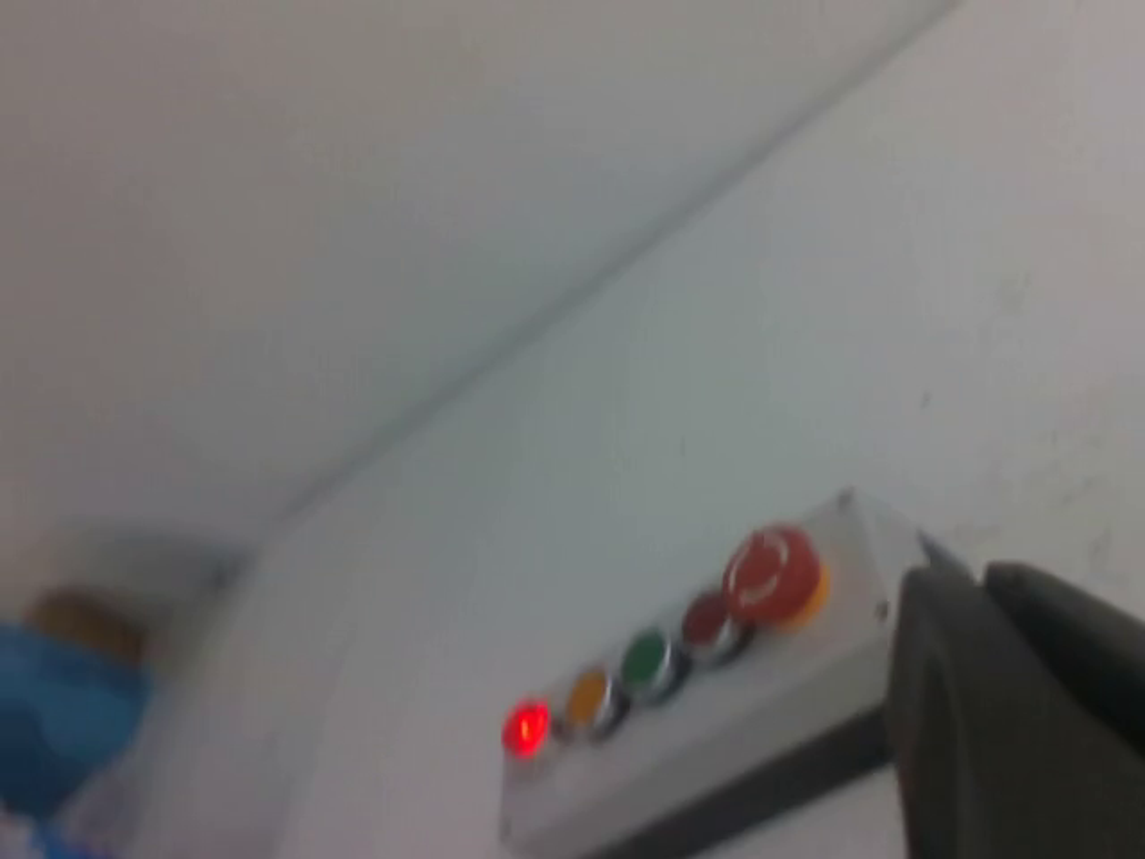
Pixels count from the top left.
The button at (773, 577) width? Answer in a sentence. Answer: I'd put it at 3.7 cm.
